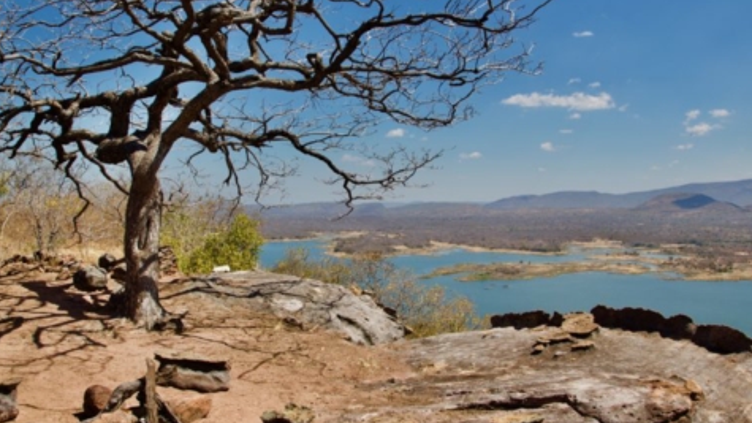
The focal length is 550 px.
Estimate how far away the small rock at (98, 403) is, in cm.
518.8
